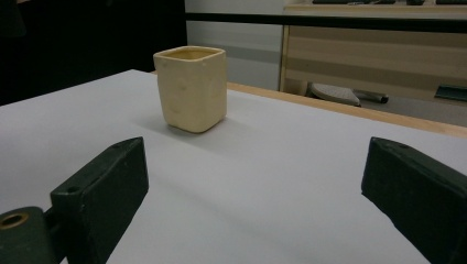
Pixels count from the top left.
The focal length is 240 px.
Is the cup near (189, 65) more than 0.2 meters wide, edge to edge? Nope
